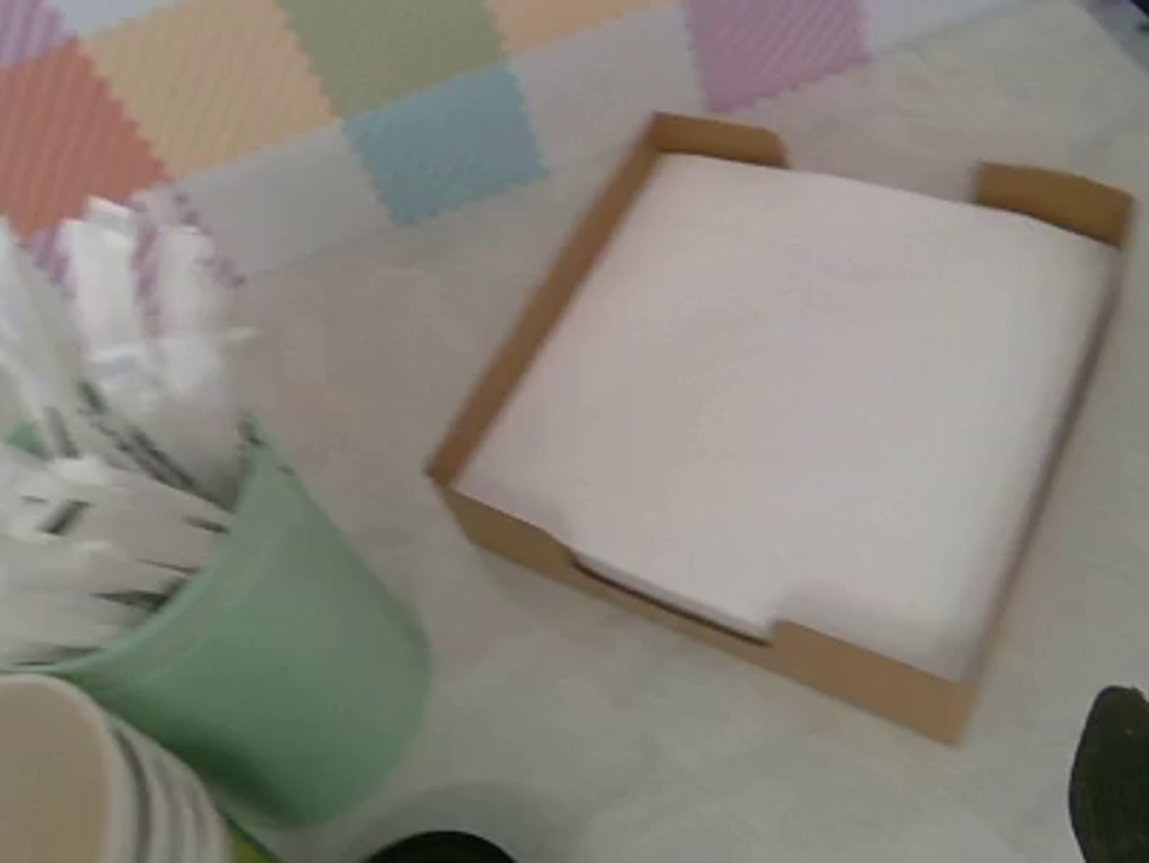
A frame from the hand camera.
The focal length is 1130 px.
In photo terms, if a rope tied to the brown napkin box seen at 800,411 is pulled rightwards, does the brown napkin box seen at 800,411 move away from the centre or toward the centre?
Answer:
away from the centre
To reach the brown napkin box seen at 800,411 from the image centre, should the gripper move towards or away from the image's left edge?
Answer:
away from
